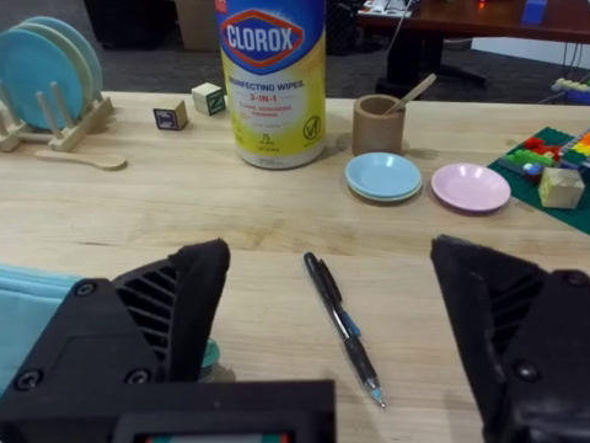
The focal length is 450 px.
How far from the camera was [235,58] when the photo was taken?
1.421 feet

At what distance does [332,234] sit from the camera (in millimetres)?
421

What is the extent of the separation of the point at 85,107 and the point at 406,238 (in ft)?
1.366

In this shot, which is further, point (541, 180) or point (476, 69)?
point (476, 69)

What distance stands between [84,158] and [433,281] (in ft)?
1.341

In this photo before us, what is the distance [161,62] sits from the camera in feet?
10.106

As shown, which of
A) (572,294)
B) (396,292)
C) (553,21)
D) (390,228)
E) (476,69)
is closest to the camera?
(572,294)

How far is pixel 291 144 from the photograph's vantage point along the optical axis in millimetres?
483

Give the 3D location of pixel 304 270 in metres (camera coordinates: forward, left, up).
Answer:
(0.389, -0.008, -0.042)

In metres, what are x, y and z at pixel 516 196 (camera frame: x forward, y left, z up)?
(0.448, -0.229, 0.026)

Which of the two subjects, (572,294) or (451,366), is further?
(451,366)

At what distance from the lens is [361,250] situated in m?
0.403

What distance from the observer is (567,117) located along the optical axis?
57.2cm

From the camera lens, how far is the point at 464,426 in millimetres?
280

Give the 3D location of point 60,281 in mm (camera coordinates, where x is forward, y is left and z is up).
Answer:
(272, 135, -35)

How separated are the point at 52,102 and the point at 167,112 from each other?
0.430 feet

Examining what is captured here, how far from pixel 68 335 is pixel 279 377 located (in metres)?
0.210

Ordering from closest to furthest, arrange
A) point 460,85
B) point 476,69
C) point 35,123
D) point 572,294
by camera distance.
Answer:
point 572,294 < point 35,123 < point 460,85 < point 476,69

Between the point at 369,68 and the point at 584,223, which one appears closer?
the point at 584,223

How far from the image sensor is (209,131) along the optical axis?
0.577 meters

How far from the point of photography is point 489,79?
2495 mm

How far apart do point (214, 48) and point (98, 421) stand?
3389mm

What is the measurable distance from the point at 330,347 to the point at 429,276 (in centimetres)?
10.9
